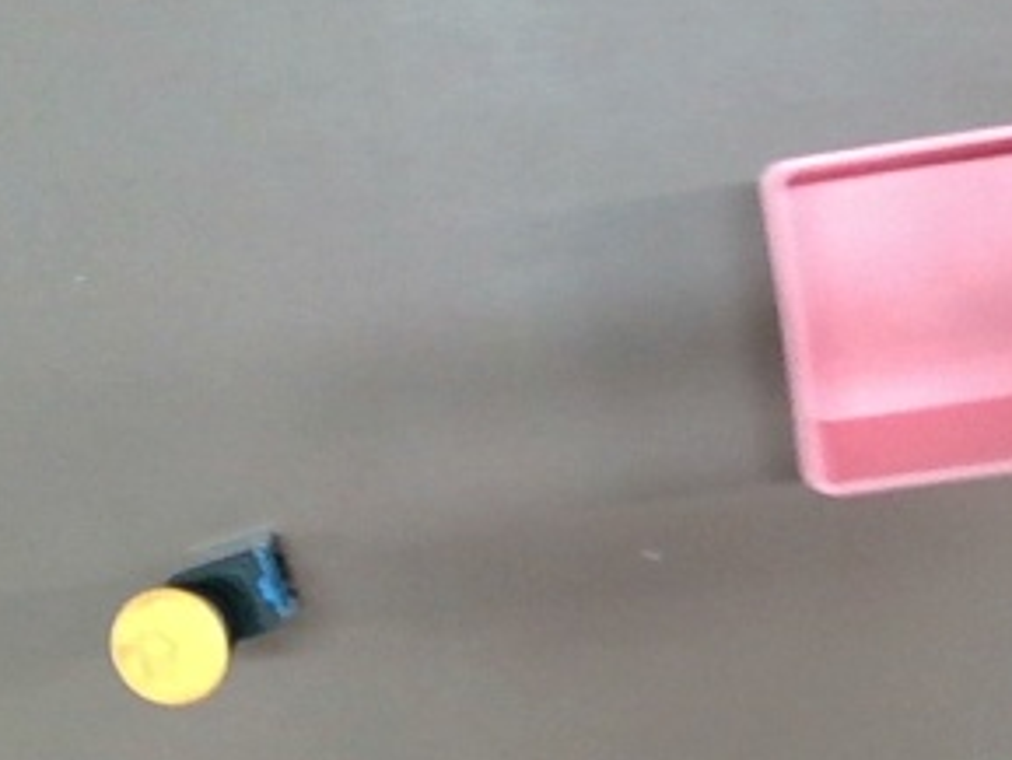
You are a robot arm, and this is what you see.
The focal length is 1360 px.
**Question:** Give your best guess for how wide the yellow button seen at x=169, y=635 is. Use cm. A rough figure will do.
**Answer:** About 4 cm

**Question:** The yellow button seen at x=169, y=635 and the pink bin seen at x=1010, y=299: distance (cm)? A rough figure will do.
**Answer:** About 31 cm

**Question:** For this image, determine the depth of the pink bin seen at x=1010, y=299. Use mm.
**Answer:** About 495 mm

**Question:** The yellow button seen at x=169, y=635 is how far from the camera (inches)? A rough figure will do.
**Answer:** About 17 in

